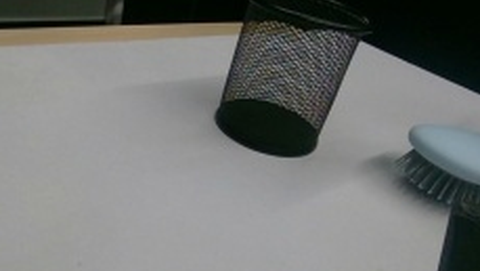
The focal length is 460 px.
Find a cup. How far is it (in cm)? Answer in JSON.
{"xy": [302, 32], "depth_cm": 28.4}
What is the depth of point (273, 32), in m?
0.294
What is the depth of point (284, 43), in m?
0.292
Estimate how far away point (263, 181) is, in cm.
30.4
